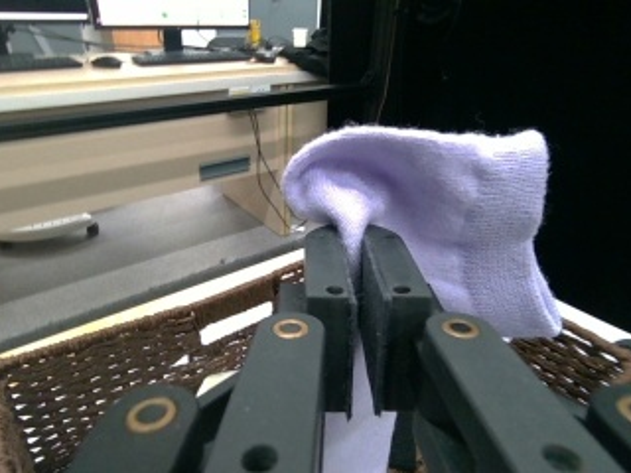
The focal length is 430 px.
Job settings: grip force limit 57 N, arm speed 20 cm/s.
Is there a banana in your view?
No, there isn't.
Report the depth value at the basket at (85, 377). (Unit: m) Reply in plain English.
Depth: 0.32 metres.
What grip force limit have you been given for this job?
57 N
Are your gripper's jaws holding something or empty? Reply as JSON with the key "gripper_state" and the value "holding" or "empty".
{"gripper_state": "holding"}
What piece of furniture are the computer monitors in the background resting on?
The monitors are resting on a desk.
